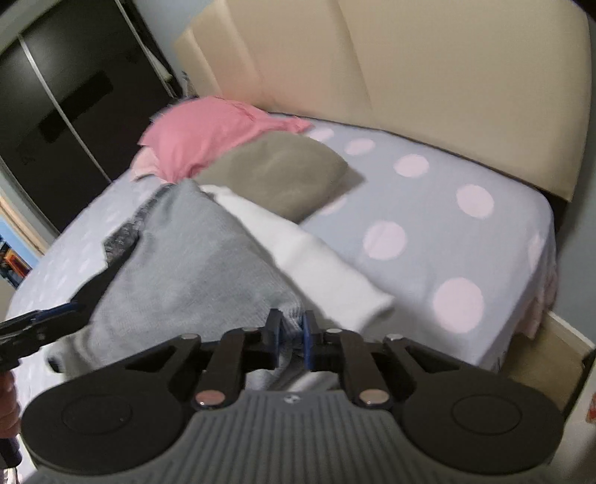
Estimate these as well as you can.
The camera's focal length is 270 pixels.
Camera-to-point (377, 66) range? Tell me briefly. 43.0 cm from the camera.
Which one is less deep in the scene, point (425, 331) or point (409, 354)? Tell me briefly. Point (409, 354) is closest.
What's the z-distance of point (254, 366) from the camera? Tell me briefly. Depth: 9.2 cm.
how far is it point (254, 366) to point (425, 331)
Tell me briefly. My estimate is 29.0 cm.
Point (59, 181) is how far from the camera? Tell me briefly. About 174.3 cm.
